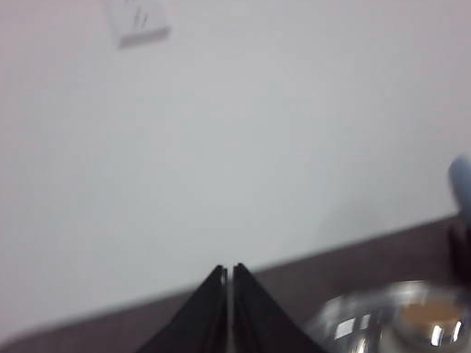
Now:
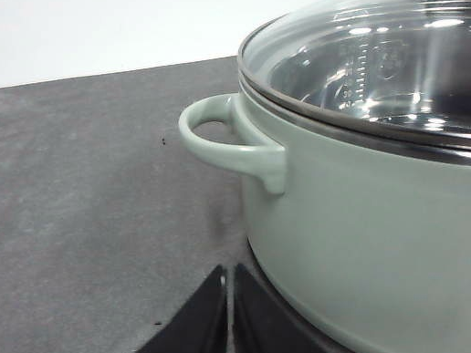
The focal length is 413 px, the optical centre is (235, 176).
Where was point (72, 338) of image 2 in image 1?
out of view
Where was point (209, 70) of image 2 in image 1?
hidden
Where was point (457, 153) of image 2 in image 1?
out of view
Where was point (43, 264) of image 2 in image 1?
out of view
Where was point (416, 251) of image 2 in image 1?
out of view
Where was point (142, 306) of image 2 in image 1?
out of view
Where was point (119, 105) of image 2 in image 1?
out of view
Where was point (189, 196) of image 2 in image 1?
out of view
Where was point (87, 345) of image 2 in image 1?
out of view
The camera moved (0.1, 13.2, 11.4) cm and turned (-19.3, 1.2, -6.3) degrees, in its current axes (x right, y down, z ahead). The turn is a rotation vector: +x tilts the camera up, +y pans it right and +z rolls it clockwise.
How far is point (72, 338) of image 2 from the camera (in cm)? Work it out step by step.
Match in image 1: out of view, so can't triangulate
Depth by eye ≈ 25.9 cm
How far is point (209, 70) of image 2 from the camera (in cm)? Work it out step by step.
Match in image 1: hidden, so can't triangulate
Depth by eye ≈ 67.8 cm
